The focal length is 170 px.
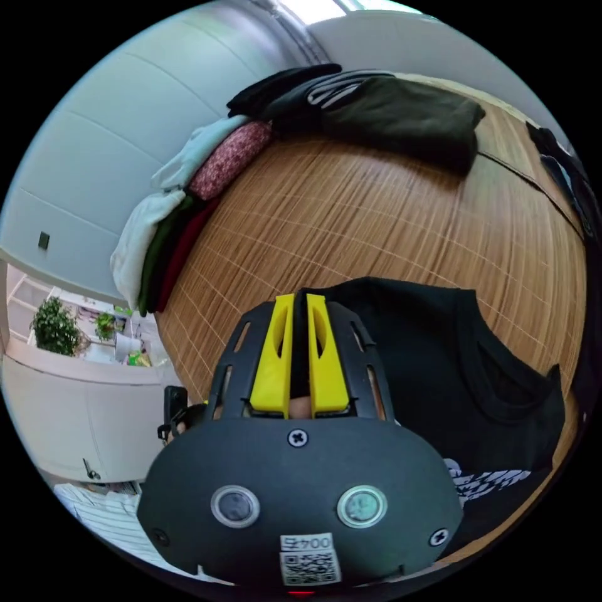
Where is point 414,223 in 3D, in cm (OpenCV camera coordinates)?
(13.9, -10.2, 17.7)

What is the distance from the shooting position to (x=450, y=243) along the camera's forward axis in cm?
15.2

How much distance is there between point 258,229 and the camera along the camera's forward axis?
31.2cm

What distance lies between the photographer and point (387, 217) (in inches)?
7.70

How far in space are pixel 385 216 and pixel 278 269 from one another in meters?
0.170

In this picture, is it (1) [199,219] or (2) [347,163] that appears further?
(1) [199,219]

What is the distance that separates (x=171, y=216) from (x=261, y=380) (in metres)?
0.498

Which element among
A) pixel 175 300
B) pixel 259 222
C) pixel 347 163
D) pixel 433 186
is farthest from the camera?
pixel 175 300

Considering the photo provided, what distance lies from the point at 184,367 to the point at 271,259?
31.1 cm

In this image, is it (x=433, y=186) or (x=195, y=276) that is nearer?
(x=433, y=186)

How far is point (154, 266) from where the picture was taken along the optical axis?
1.184 ft

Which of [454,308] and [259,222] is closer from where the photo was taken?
[454,308]

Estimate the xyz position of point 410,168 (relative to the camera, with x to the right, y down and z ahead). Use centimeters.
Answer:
(16.5, -21.0, 18.8)

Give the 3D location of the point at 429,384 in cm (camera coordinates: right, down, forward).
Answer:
(11.8, 7.2, 12.7)

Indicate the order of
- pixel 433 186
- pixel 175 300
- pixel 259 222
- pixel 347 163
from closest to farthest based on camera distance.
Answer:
pixel 433 186
pixel 347 163
pixel 259 222
pixel 175 300

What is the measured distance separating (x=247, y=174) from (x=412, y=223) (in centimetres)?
46.5

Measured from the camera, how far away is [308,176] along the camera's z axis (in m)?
0.283

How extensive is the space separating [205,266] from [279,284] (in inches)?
9.27

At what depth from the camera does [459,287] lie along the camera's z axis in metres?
0.141

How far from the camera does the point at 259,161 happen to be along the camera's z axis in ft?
1.309

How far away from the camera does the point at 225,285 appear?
31.9cm

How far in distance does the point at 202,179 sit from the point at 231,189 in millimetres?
93

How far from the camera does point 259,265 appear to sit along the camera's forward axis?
0.938ft
